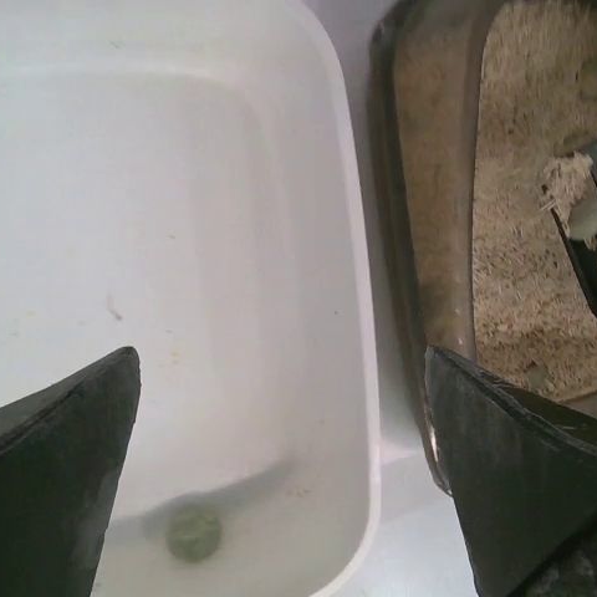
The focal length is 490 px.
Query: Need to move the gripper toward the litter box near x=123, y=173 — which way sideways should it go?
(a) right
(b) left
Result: (b)
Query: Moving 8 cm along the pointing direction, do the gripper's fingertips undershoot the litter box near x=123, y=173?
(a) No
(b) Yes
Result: (b)
